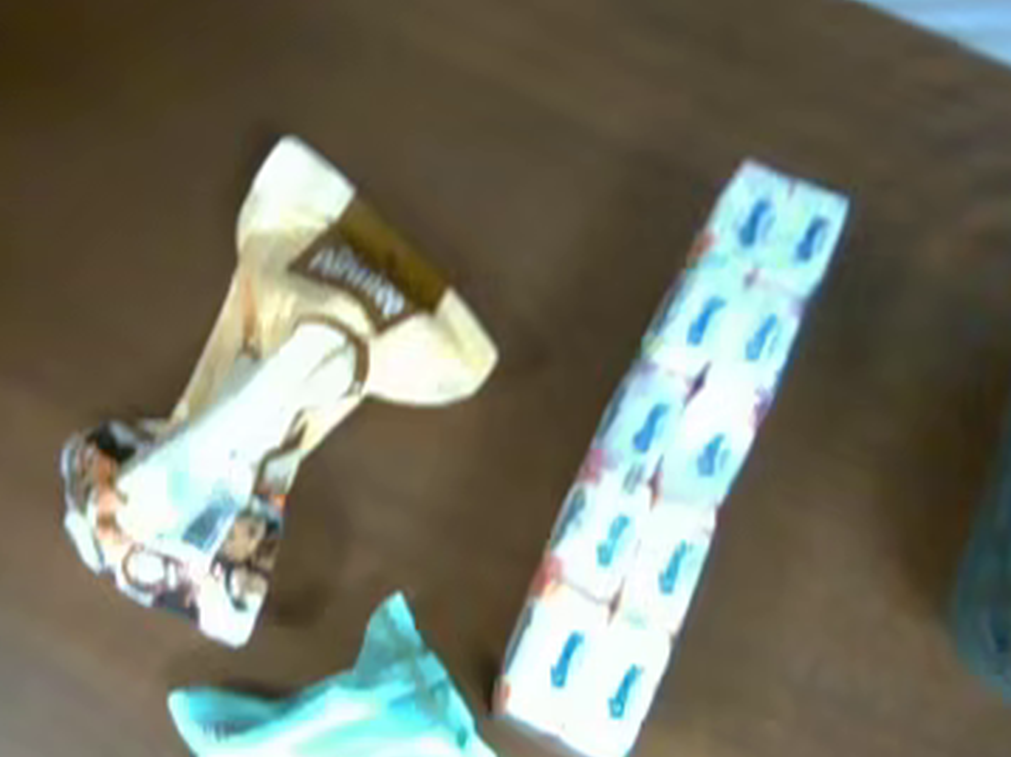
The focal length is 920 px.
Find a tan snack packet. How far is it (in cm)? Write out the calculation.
Position in the image: (348, 326)
Edge pixels: (97, 570), (401, 240)
Size in the image = √((401 − 97)² + (570 − 240)²) = 449 px
True size ≈ 21.1 cm
Distance from the camera = focal length × true size ÷ size in the image = 920 × 21.1 ÷ 449 = 43.2 cm
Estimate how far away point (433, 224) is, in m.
0.481
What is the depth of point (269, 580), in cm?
43.1
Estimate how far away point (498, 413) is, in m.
0.456
